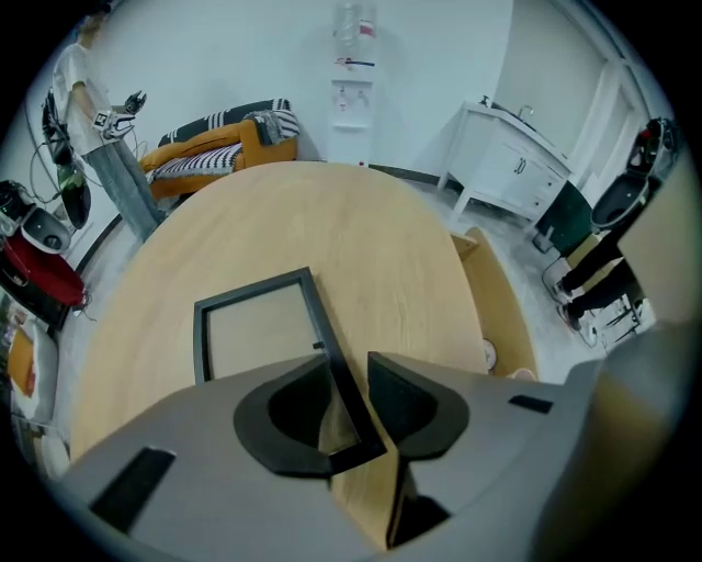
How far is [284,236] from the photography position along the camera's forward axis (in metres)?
0.18

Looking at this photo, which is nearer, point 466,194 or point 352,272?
point 352,272

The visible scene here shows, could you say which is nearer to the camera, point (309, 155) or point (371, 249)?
point (371, 249)

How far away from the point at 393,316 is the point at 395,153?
5.050 ft

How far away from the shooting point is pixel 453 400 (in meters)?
0.04

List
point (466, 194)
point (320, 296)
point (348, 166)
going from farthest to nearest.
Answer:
point (466, 194) → point (348, 166) → point (320, 296)

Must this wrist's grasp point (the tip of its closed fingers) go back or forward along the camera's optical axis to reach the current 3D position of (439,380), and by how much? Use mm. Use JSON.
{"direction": "back", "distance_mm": 53}

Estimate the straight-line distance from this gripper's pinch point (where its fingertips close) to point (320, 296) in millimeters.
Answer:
60

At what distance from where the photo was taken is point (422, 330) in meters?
0.13

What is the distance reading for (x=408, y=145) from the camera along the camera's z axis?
43.59 inches

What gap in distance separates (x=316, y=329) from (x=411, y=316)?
8.2 centimetres

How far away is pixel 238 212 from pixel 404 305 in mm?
254

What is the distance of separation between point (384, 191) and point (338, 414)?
30.9 cm

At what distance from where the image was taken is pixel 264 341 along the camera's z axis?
112 mm

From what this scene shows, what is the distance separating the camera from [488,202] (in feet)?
3.23

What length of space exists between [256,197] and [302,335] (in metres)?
0.24

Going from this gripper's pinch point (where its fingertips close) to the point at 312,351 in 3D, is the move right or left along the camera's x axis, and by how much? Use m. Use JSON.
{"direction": "left", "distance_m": 0.035}

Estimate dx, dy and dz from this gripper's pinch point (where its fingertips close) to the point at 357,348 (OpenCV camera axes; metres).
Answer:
(-0.002, 0.001, 0.010)

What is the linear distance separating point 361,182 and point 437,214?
14.7 centimetres

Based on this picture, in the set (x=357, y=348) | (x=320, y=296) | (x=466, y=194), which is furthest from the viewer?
(x=466, y=194)

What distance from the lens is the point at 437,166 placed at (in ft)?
3.99

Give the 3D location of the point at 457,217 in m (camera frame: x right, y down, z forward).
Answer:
(0.807, -0.446, 1.067)

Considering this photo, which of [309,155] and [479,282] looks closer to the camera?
[479,282]

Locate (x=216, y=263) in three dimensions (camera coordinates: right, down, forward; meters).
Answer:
(-0.146, -0.015, 0.153)

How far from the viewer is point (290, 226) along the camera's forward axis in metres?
0.20

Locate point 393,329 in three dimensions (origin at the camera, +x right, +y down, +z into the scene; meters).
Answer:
(0.036, 0.043, 0.131)

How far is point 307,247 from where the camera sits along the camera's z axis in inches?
6.93
